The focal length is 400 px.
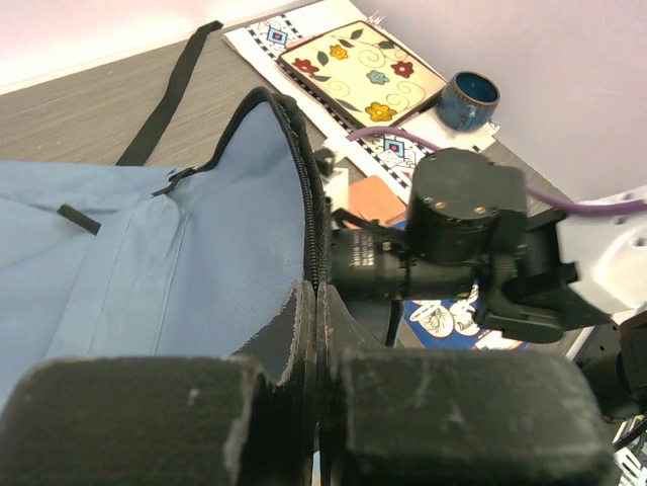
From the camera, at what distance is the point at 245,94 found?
1.926 ft

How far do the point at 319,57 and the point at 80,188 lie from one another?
41.4 cm

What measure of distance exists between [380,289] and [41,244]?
0.341 metres

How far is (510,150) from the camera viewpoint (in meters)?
0.644

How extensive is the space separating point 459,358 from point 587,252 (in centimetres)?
25.0

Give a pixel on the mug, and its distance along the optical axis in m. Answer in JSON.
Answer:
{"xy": [470, 99], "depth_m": 0.585}

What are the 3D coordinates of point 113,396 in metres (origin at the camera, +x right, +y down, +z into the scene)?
(-0.017, 0.012, 0.032)

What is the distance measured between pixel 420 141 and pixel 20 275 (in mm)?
525

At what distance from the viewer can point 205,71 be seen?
0.597 m

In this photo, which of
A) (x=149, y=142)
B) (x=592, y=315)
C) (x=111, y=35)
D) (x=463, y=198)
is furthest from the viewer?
(x=111, y=35)

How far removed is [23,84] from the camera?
1.693ft

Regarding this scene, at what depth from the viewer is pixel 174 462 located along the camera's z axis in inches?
1.13

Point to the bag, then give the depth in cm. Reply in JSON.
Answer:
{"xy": [152, 252], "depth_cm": 38.7}

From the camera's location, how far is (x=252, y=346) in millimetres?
86

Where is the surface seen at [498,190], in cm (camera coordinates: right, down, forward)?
(10.0, -3.1, 22.6)

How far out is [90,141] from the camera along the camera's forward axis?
0.491 meters

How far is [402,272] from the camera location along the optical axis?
0.279 metres

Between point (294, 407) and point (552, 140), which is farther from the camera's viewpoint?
point (552, 140)

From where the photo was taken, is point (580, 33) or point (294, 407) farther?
point (580, 33)
